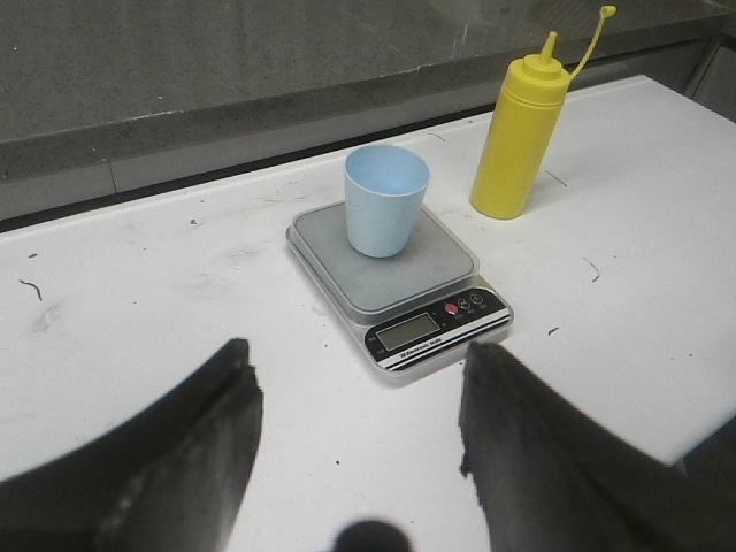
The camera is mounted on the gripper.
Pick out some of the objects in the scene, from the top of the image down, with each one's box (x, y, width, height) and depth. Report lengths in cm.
yellow squeeze bottle: [470, 6, 146, 214]; 53.7 cm
light blue cup: [345, 145, 84, 113]; 52.5 cm
silver digital kitchen scale: [286, 202, 227, 181]; 49.2 cm

